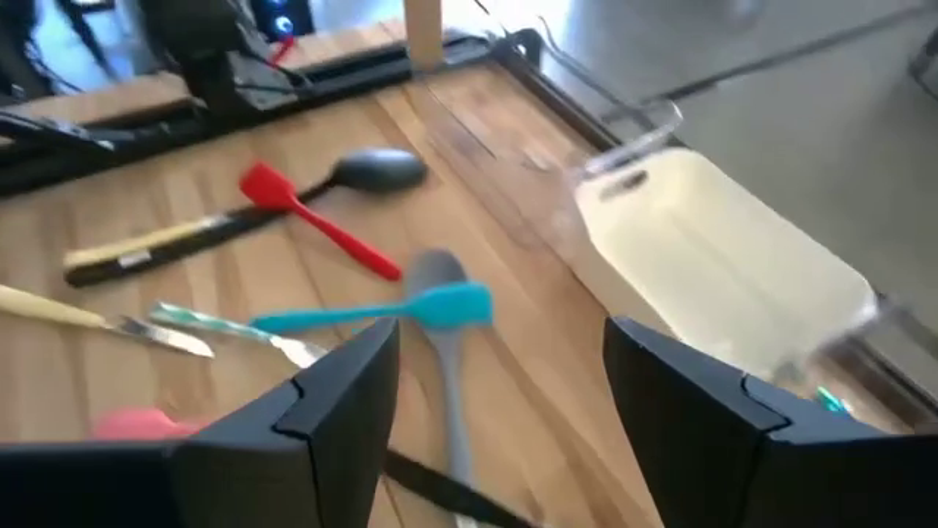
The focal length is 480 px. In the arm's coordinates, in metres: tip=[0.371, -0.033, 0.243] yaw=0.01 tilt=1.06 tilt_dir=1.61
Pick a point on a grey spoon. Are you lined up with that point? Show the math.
Grey spoon: at (441, 345)
Going straight down, the gripper lands: below the image
Error right in the image ≈ -0.042 m
Error up in the image ≈ 0.134 m
Image right, in the arm's axes = (cos(yaw), sin(yaw)) = (cos(0.01), sin(0.01)) = (1.000, 0.010)
Image up, in the arm's axes = (-sin(yaw), cos(yaw)) = (-0.010, 1.000)
Move = error right × image right + error up × image up = -0.042 × (1.000, 0.010) + 0.134 × (-0.010, 1.000) = (-0.043, 0.134) m
Goal = tip + move = (0.371, -0.033) + (-0.043, 0.134) = (0.328, 0.101) m
Length of the move = √((-0.043)² + 0.134²) = 0.141 m
Lined up (within 0.02 m)? 0.141 ≥ 0.02, so no
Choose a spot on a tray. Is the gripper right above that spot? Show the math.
Tray: at (718, 272)
Going straight down, the gripper lands: below the image
Error right in the image ≈ 0.208 m
Error up in the image ≈ 0.216 m
Image right, in the arm's axes = (cos(yaw), sin(yaw)) = (cos(0.01), sin(0.01)) = (1.000, 0.010)
Image up, in the arm's axes = (-sin(yaw), cos(yaw)) = (-0.010, 1.000)
Move = error right × image right + error up × image up = 0.208 × (1.000, 0.010) + 0.216 × (-0.010, 1.000) = (0.206, 0.218) m
Goal = tip + move = (0.371, -0.033) + (0.206, 0.218) = (0.577, 0.185) m
Length of the move = √(0.206² + 0.218²) = 0.300 m
Lined up (within 0.02 m)? 0.300 ≥ 0.02, so no
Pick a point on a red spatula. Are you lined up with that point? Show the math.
Red spatula: at (311, 219)
Going straight down, the gripper lands: below the image
Error right in the image ≈ -0.173 m
Error up in the image ≈ 0.273 m
Image right, in the arm's axes = (cos(yaw), sin(yaw)) = (cos(0.01), sin(0.01)) = (1.000, 0.010)
Image up, in the arm's axes = (-sin(yaw), cos(yaw)) = (-0.010, 1.000)
Move = error right × image right + error up × image up = -0.173 × (1.000, 0.010) + 0.273 × (-0.010, 1.000) = (-0.176, 0.271) m
Goal = tip + move = (0.371, -0.033) + (-0.176, 0.271) = (0.195, 0.238) m
Length of the move = √((-0.176)² + 0.271²) = 0.323 m
Lined up (within 0.02 m)? 0.323 ≥ 0.02, so no
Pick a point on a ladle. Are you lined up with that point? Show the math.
Ladle: at (374, 170)
Going straight down, the gripper lands: below the image
Error right in the image ≈ -0.116 m
Error up in the image ≈ 0.326 m
Image right, in the arm's axes = (cos(yaw), sin(yaw)) = (cos(0.01), sin(0.01)) = (1.000, 0.010)
Image up, in the arm's axes = (-sin(yaw), cos(yaw)) = (-0.010, 1.000)
Move = error right × image right + error up × image up = -0.116 × (1.000, 0.010) + 0.326 × (-0.010, 1.000) = (-0.119, 0.325) m
Goal = tip + move = (0.371, -0.033) + (-0.119, 0.325) = (0.252, 0.292) m
Length of the move = √((-0.119)² + 0.325²) = 0.346 m
Lined up (within 0.02 m)? 0.346 ≥ 0.02, so no
